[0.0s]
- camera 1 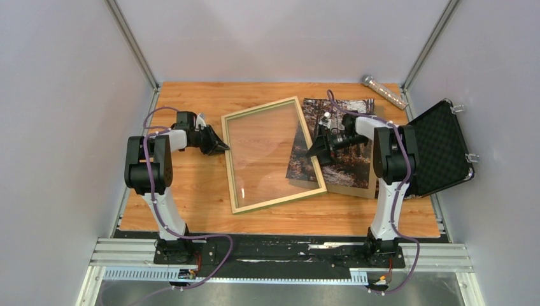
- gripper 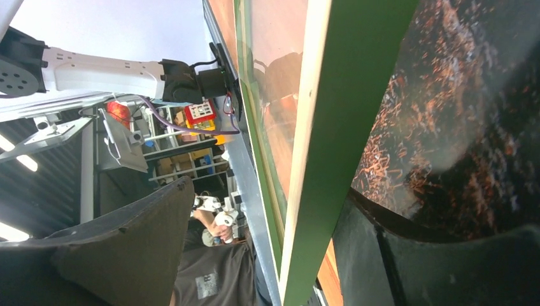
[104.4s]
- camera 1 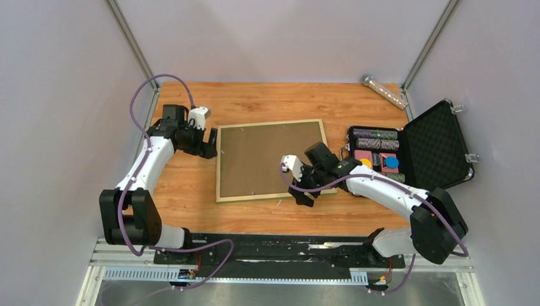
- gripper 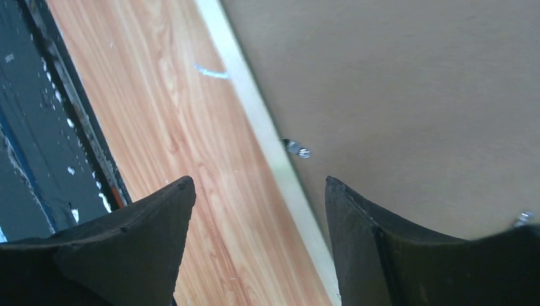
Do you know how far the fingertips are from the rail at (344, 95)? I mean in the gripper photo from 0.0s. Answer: Approx. 3 inches.
